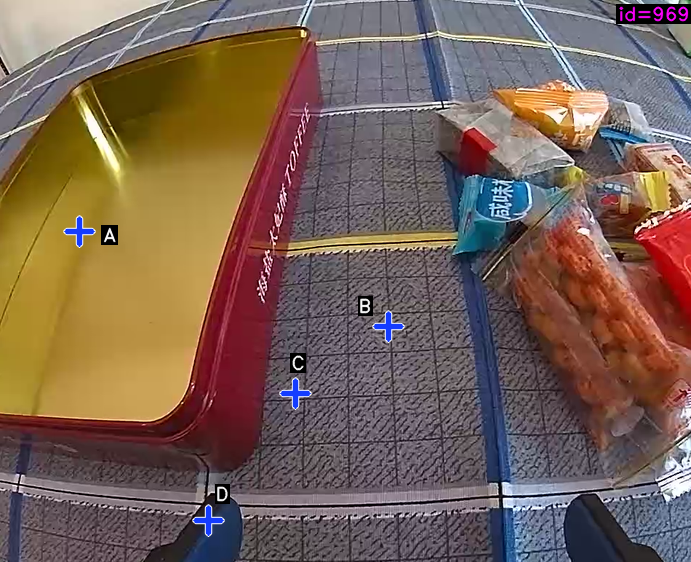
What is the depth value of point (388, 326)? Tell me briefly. 17.0 centimetres or so.
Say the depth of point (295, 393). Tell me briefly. About 15.9 centimetres from the camera.
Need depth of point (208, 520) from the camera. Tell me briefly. I'd estimate 8.7 centimetres.
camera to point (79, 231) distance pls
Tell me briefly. Its depth is about 23.2 centimetres.
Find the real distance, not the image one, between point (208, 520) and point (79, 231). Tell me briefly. roughly 21.0 centimetres
